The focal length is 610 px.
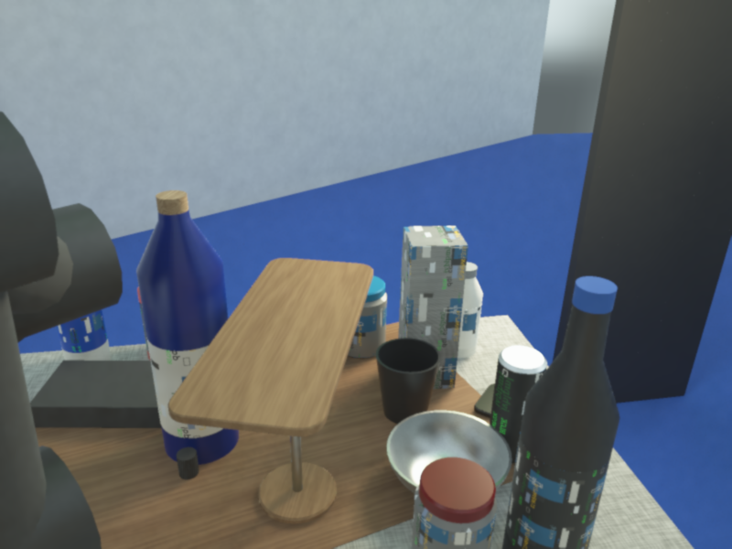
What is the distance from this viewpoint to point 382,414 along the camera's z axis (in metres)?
0.790

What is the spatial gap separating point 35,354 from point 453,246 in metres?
0.639

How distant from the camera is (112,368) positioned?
817mm

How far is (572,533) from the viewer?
52.3cm

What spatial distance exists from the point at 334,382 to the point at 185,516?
0.275m

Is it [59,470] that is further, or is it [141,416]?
[141,416]

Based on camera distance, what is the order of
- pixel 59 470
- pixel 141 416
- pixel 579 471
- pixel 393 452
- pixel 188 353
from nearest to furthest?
pixel 59 470 → pixel 579 471 → pixel 188 353 → pixel 393 452 → pixel 141 416

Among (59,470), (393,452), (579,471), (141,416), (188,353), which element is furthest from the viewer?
(141,416)

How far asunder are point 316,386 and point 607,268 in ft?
4.584

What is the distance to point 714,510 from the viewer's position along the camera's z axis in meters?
1.525

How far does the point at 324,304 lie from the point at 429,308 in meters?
0.218

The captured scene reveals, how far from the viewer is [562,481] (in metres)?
0.499

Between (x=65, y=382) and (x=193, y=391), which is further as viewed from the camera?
(x=65, y=382)

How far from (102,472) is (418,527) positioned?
0.386m

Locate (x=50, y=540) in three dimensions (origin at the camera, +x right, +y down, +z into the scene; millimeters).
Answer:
(-217, 183, 418)

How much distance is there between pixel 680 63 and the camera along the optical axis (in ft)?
4.803

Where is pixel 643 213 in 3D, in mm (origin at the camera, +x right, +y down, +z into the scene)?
(744, -163, 1627)

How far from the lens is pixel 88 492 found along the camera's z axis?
660 mm

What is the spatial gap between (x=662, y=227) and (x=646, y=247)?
66 millimetres

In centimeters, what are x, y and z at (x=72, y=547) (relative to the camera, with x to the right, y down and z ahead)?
(-20.8, 19.3, 43.0)

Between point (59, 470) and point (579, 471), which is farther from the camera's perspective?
point (579, 471)

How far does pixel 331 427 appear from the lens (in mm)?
764

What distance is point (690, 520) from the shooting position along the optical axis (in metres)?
1.495
